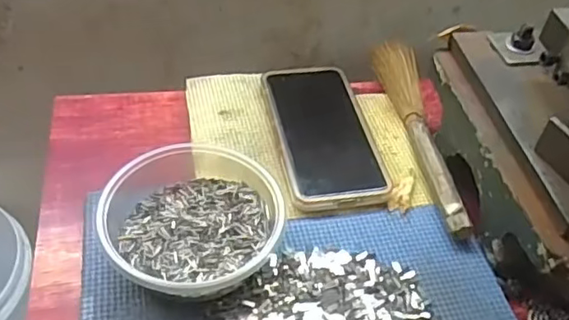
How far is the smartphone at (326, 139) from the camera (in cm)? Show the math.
Edge pixels: (306, 68), (346, 208)
Physical size across the view ≈ 11.9 cm
Size in pixels = √((346 - 306)² + (208 - 68)²) = 146 px
Focal length ≈ 590 px
Distance from the camera = focal length × physical size / size in pixels = 590 × 11.9 / 146 = 48.1 cm
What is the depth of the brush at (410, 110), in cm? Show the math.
Edge pixels: (387, 42), (454, 239)
Physical size across the view ≈ 17.4 cm
Size in pixels = √((454 - 387)² + (239 - 42)²) = 208 px
Distance from the camera = focal length × physical size / size in pixels = 590 × 17.4 / 208 = 49.4 cm
